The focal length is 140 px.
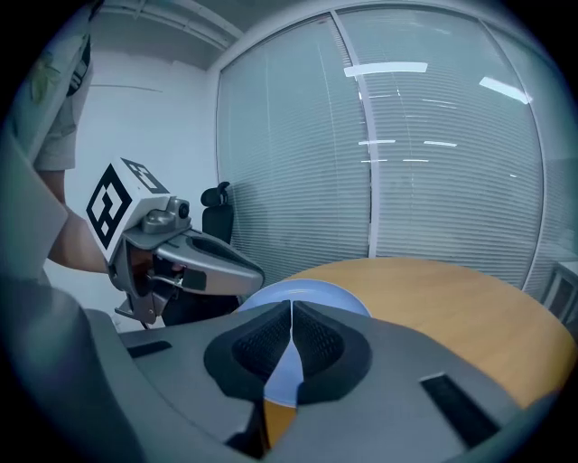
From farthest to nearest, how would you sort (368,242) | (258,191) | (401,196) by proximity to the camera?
(258,191), (368,242), (401,196)

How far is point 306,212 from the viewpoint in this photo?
0.742 m

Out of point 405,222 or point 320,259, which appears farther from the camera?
point 320,259

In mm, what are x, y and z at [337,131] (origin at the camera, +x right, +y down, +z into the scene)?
(232, -482, 561)

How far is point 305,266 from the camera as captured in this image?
0.823m

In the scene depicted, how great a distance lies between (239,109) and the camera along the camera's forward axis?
2.679 feet

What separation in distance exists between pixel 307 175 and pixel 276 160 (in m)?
0.227

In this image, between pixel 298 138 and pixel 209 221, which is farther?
pixel 209 221

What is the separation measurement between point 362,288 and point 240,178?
3.267ft

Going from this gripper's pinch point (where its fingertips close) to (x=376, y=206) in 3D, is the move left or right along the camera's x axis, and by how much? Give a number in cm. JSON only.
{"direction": "right", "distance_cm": 38.8}

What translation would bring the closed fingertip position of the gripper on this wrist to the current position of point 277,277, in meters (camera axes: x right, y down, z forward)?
(-0.081, 0.291, 0.866)

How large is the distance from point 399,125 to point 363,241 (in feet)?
1.881

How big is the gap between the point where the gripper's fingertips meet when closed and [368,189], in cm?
63.0

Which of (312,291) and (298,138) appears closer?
(312,291)

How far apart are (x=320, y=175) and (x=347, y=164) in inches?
5.72

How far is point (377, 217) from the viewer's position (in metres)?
0.545

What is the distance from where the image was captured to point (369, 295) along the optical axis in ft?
1.066

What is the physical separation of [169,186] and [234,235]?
2.250 feet

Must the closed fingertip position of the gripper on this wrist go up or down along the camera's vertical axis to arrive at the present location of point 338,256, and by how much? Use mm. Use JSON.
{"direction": "down", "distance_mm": 86}

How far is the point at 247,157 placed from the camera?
34.34 inches

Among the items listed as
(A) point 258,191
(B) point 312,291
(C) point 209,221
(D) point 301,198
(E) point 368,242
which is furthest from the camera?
(C) point 209,221

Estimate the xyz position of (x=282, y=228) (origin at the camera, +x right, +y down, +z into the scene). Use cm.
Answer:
(-4.7, -1.3, 85.0)

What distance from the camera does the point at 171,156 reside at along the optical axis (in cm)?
82.2

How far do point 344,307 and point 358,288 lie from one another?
0.130 metres

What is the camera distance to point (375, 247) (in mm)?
577

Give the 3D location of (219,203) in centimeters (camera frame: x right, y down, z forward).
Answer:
(-50.1, -19.4, 89.5)

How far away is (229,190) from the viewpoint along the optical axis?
1038mm
